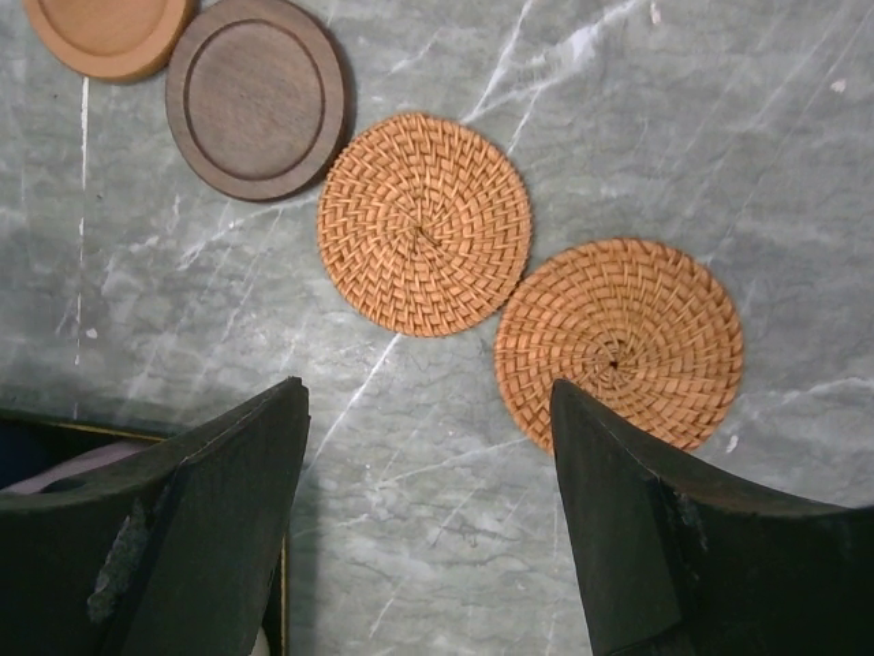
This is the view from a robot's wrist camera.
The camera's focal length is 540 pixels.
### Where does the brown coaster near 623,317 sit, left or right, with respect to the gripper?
right

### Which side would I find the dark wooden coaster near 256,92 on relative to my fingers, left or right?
left

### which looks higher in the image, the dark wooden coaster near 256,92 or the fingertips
the dark wooden coaster near 256,92

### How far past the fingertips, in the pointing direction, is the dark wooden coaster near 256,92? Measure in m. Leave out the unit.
0.154

